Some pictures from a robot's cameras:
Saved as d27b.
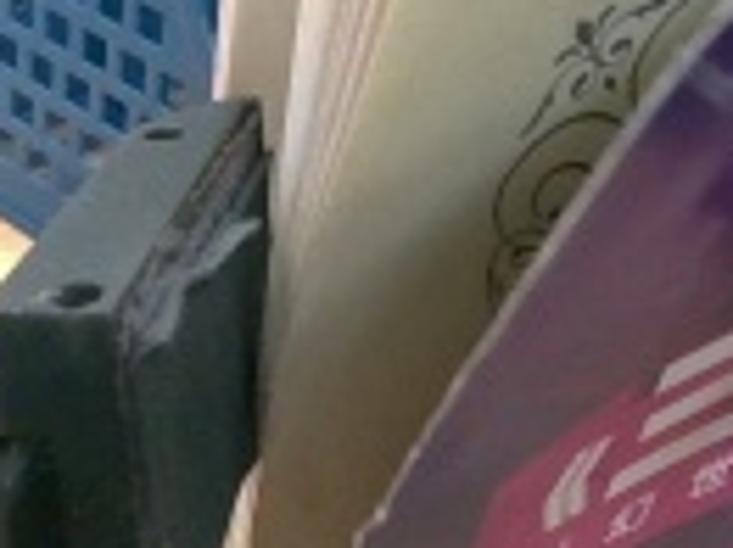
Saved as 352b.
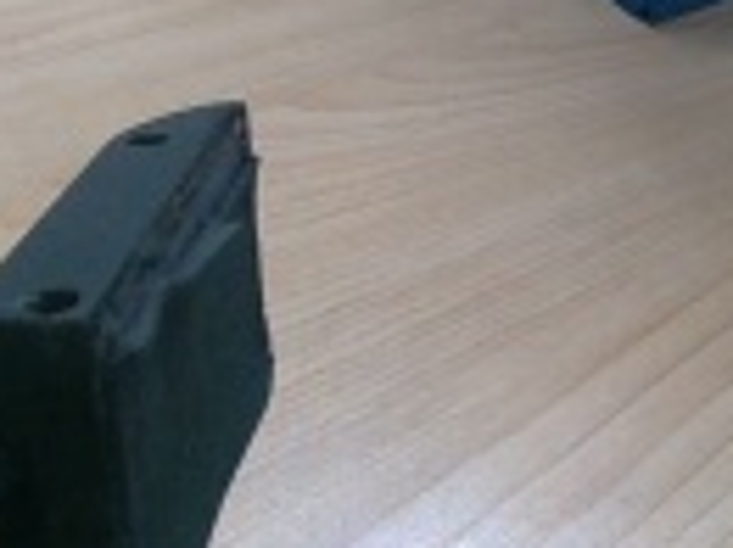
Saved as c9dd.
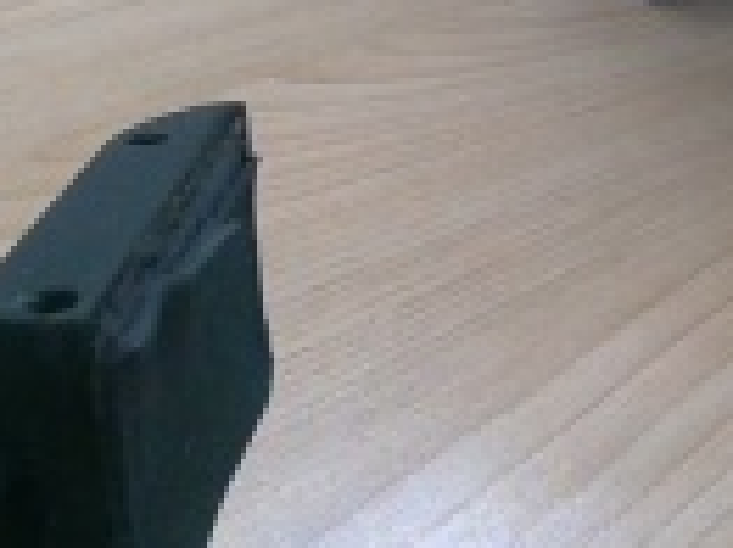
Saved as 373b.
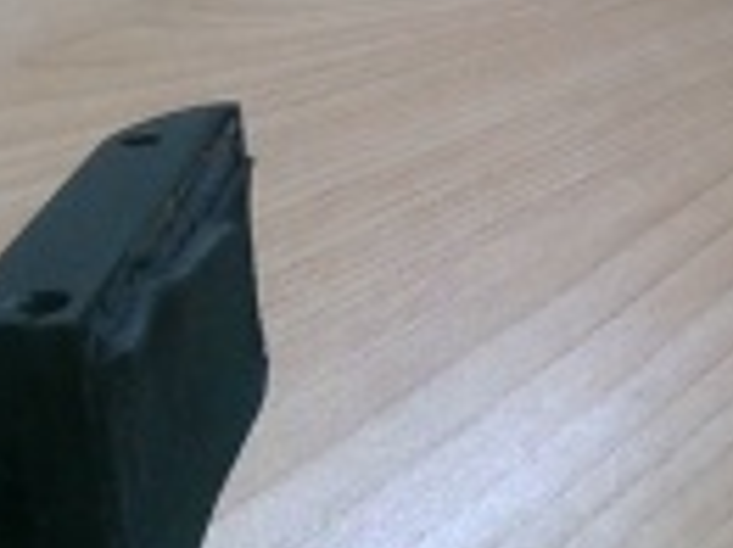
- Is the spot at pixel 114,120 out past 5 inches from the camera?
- yes
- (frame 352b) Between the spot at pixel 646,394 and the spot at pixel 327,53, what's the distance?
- around 5.0 inches
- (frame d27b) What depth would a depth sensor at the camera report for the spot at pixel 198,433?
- around 3.4 inches
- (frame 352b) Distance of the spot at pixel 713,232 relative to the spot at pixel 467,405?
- around 3.8 inches
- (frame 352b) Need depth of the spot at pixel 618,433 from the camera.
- around 9.9 inches
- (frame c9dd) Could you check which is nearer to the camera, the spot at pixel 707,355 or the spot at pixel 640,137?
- the spot at pixel 707,355
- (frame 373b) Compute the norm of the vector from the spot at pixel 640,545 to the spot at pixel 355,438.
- around 2.0 inches
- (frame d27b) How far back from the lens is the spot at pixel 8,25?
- around 16.4 inches
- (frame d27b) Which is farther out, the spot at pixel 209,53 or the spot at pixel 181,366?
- the spot at pixel 209,53
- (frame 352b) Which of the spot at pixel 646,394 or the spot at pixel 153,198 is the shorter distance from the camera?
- the spot at pixel 153,198
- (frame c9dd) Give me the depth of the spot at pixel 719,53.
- around 13.8 inches
